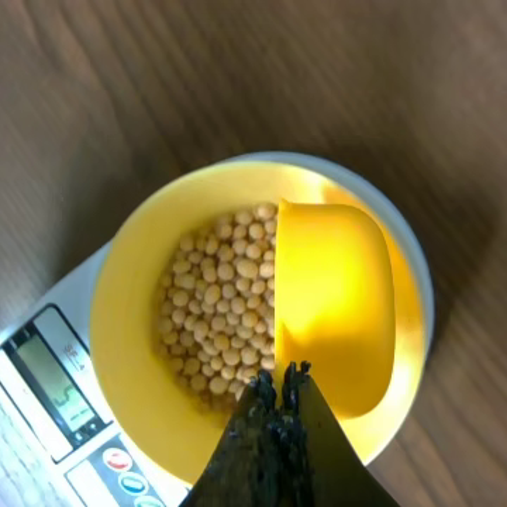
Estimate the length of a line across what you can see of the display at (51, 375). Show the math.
Actual span ≈ 5.2 cm
Edges: (27, 340), (83, 423)
Apparent span = √((83 − 27)² + (423 − 340)²) = 100 px
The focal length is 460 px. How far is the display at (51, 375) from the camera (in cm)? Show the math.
Distance from the camera = focal length × actual span / apparent span = 460 × 5.2 / 100 = 23.9 cm
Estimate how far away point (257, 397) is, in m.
0.083
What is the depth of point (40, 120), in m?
0.259
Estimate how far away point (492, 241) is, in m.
0.234
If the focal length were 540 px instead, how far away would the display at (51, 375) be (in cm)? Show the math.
Distance from the camera = focal length × actual span / apparent span = 540 × 5.2 / 100 = 28.1 cm
